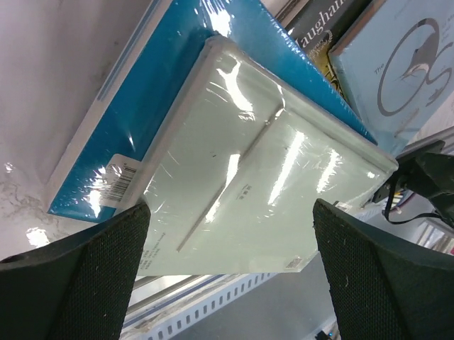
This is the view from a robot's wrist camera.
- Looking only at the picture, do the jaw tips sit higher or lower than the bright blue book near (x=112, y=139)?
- lower
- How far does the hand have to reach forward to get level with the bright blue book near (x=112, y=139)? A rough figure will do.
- 2 cm
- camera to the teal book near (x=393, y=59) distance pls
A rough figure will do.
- 24 cm
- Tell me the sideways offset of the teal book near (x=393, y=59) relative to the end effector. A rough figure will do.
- right by 15 cm
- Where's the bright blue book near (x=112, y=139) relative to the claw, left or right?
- left
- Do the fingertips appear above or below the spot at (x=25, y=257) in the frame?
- above
